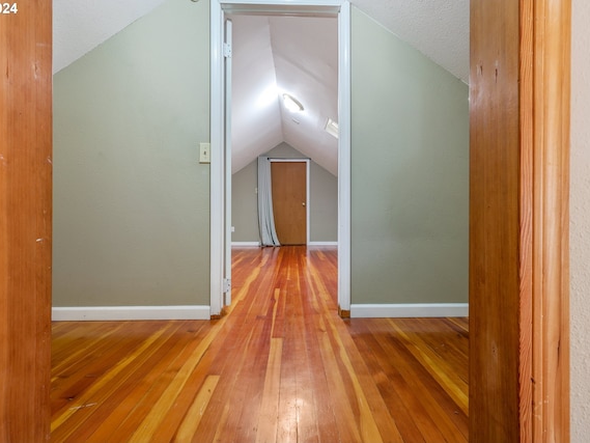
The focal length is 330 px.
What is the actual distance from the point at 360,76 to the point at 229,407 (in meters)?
1.78

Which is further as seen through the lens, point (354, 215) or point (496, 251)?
point (354, 215)

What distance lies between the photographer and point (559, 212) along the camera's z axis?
0.44 metres

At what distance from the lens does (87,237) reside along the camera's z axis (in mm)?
1877

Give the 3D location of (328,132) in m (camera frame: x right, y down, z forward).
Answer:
(0.43, -1.16, 4.21)

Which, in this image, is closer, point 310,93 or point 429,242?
point 429,242

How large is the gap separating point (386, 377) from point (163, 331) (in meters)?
1.13

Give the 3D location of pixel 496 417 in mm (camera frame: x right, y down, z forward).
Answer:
(305, 297, 487)

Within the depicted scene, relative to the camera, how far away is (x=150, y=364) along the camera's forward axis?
1.31 m

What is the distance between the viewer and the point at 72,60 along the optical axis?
6.04 ft

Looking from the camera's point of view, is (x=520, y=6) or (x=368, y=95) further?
(x=368, y=95)

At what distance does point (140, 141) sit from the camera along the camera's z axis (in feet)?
6.17

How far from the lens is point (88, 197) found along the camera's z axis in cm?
187

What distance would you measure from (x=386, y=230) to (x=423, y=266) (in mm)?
309

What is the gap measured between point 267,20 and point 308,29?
36 cm

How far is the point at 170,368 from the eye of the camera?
1.27 m

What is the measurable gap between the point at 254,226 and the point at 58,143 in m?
4.73

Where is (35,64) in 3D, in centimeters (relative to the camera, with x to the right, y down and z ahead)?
(-44, -26, 56)

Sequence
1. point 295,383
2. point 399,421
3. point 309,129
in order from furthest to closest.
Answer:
point 309,129 > point 295,383 > point 399,421

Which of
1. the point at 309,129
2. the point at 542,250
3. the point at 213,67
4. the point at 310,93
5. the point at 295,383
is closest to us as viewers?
the point at 542,250

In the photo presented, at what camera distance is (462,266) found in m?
1.92

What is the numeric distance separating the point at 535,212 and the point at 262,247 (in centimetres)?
596

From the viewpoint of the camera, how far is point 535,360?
1.43ft
